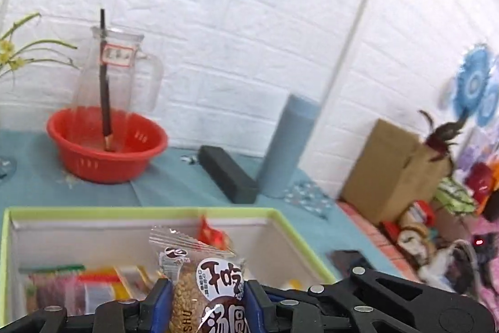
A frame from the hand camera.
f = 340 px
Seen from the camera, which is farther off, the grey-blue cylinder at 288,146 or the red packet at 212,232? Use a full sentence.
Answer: Measured from the camera, the farther of the grey-blue cylinder at 288,146 and the red packet at 212,232 is the grey-blue cylinder.
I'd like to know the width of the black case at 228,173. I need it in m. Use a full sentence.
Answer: Edge to edge, the black case at 228,173 spans 0.056 m.
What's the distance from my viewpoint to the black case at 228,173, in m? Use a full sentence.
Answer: Relative to the camera, the black case at 228,173 sits at a depth of 0.565 m.
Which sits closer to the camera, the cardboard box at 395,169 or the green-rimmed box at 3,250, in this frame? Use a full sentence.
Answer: Of the cardboard box at 395,169 and the green-rimmed box at 3,250, the lower depth value goes to the green-rimmed box.
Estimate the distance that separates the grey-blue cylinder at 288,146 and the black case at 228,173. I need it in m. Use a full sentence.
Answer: The actual distance between the grey-blue cylinder at 288,146 and the black case at 228,173 is close to 0.114 m.
